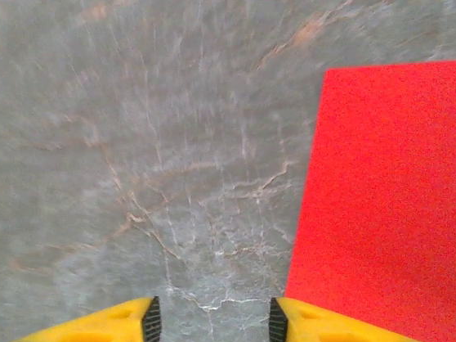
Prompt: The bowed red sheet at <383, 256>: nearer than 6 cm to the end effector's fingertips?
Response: nope

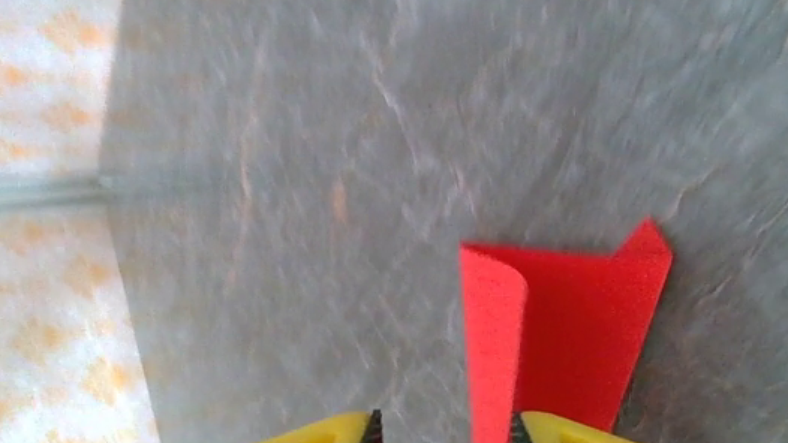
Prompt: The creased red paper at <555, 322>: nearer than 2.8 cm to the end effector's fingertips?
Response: nope

